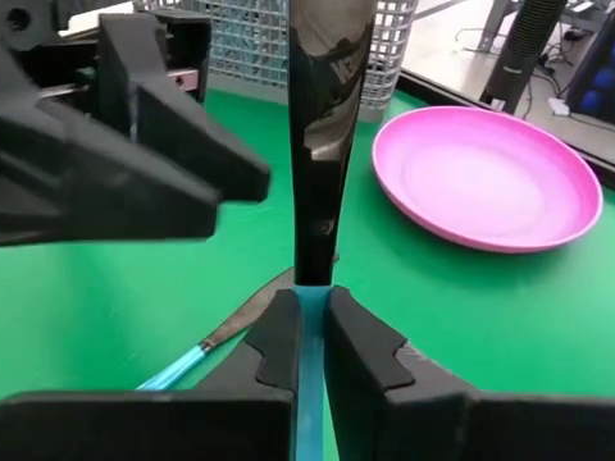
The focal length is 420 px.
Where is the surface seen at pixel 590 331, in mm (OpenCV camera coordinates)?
(198, 71, 310)

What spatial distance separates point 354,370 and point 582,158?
1.470 ft

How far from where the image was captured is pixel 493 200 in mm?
390

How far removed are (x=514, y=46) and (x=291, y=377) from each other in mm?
1856

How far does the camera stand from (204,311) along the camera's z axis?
0.952 feet

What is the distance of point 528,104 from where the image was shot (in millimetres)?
2193

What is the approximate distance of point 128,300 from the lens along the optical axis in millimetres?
291

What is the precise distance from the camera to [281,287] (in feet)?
1.018

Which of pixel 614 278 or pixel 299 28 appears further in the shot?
pixel 614 278

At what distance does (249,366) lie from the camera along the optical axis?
0.064m

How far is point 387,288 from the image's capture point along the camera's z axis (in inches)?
12.58

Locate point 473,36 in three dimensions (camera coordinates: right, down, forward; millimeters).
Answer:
(1061, -1252, 2770)

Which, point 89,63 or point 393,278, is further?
point 393,278

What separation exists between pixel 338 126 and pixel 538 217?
343mm

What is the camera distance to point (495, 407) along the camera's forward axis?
0.036m

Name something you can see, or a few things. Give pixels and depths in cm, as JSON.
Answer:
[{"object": "dark metal blade", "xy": [319, 115], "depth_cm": 9.1}, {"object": "light blue handle", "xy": [311, 305], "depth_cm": 9.7}]

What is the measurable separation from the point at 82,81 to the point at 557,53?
3078mm

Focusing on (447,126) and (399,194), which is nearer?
(399,194)
